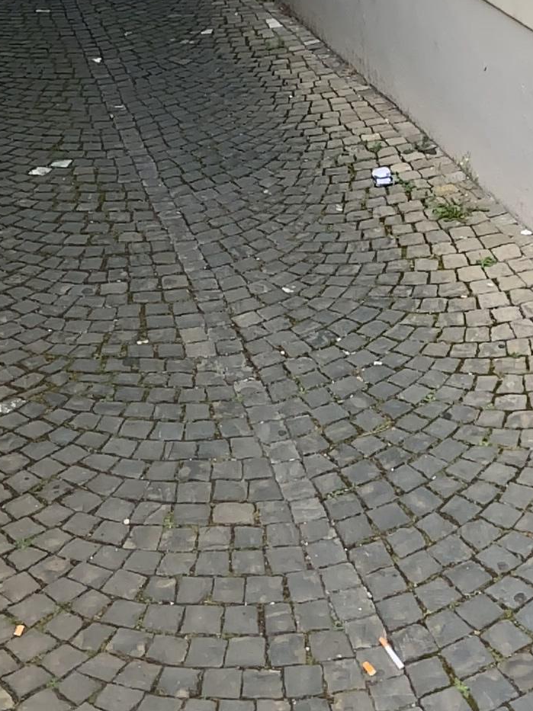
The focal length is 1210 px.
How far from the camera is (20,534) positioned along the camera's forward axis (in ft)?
8.77

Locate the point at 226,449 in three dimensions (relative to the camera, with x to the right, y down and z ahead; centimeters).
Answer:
(-10, 22, 297)

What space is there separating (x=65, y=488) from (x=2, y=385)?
52cm

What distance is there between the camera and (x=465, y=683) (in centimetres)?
226

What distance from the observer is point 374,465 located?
286 centimetres

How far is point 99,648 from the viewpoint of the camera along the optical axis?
237cm

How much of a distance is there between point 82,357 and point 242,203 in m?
1.12

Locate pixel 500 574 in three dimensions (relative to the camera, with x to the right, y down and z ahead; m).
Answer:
(0.48, 0.44, 2.49)

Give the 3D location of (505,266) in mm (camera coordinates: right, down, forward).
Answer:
(720, -268, 3612)

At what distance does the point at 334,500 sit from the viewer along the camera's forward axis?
277cm

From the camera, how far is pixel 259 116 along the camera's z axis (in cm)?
493

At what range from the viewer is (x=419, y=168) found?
4.30 meters

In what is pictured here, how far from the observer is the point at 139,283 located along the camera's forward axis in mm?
3765

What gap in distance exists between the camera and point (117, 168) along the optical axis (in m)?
4.59
